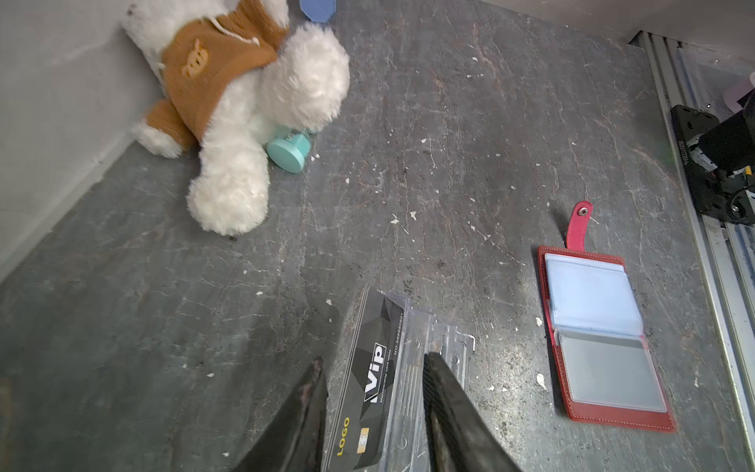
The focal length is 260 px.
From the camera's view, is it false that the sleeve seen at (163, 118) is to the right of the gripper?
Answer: Yes
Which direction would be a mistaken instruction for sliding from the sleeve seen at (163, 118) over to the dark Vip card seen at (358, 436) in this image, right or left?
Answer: Left
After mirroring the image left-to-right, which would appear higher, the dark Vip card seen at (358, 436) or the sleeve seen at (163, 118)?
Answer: The sleeve
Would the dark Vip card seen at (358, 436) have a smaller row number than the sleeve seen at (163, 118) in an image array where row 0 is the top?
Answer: No
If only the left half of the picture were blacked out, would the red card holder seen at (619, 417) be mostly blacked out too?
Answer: No
